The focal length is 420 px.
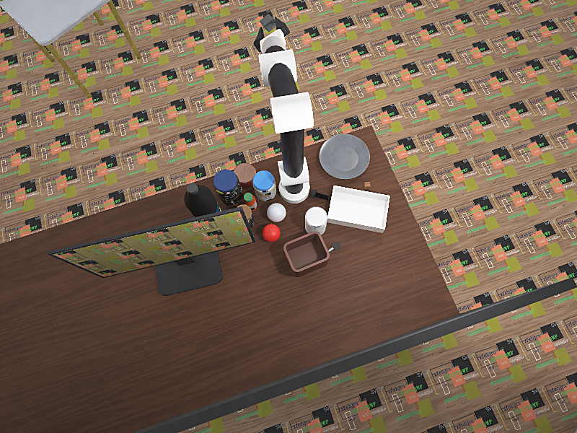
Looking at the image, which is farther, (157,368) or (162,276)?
(162,276)

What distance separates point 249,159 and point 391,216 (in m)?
1.047

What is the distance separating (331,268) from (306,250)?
0.355 feet

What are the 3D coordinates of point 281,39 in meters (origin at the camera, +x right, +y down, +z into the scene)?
(-0.020, -0.511, 1.211)

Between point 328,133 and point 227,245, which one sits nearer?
point 227,245

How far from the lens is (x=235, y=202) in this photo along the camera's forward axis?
1500 mm

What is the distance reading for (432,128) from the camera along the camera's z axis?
2325 millimetres

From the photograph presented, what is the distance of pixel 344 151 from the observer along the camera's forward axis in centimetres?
157.9

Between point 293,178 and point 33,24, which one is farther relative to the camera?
point 33,24

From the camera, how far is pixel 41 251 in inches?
58.86

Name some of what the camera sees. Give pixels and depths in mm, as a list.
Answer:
- plate [344,156]: 1573 mm
- bin [306,254]: 1454 mm
- block [268,22]: 1326 mm
- jar [264,185]: 1431 mm

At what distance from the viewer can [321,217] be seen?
4.541 ft

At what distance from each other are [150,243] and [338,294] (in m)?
0.632

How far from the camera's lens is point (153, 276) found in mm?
1451

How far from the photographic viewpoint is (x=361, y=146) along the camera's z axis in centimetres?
157.0

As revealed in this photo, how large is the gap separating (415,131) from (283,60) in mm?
1420

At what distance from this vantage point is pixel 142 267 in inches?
52.52

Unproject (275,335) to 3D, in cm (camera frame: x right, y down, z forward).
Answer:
(-4.1, 38.8, 137.1)
